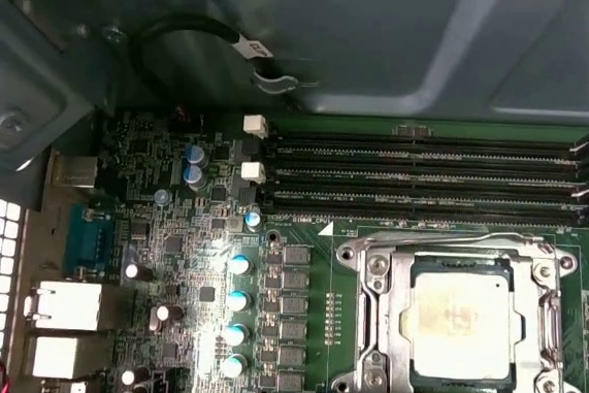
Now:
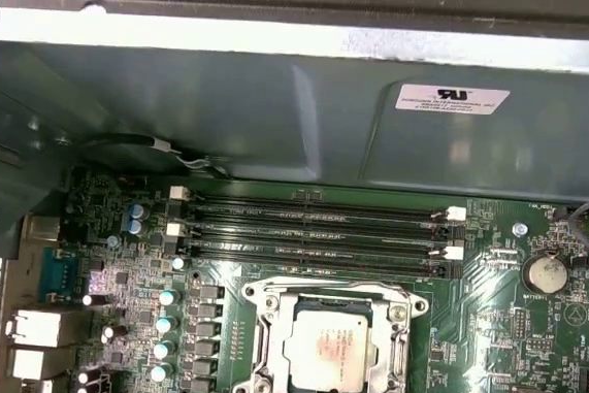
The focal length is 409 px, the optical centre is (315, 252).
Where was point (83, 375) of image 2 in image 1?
[128, 374]
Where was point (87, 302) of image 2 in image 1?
[131, 274]
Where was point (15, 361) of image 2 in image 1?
[36, 354]
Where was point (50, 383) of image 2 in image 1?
[82, 386]
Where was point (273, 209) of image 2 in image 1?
[370, 149]
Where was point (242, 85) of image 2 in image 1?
out of view
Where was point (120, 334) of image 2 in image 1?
[174, 318]
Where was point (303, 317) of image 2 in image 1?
[424, 281]
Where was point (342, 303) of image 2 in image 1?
[468, 264]
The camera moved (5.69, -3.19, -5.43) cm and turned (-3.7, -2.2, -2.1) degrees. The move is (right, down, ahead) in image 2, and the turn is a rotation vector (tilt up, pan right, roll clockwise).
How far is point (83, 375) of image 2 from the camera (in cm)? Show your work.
Same point in image 1: (128, 374)
Lens distortion: small
With the camera's turn undone = (128, 374) rotated by (3.7, 2.2, 2.1) degrees = (146, 338)
Disparity in x = 146 - 83 = 63 px
Pixels from centre = 146 - 315 = -169 px
Depth = (focal length × move right - pixels from centre × move ahead) / disparity = (409 × 5.69 - (-169) × (-5.43)) / 63 = (2327.21 - 917.67) / 63 = 1409.54 / 63 = 22.4 cm
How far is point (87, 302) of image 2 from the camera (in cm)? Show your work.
Same point in image 1: (131, 274)
Lens distortion: small
With the camera's turn undone = (131, 274) rotated by (3.7, 2.2, 2.1) degrees = (150, 241)
Disparity in x = 150 - 87 = 63 px
Pixels from centre = 150 - 315 = -165 px
Depth = (focal length × move right - pixels from centre × move ahead) / disparity = (409 × 5.69 - (-165) × (-5.43)) / 63 = (2327.21 - 895.95) / 63 = 1431.26 / 63 = 22.7 cm
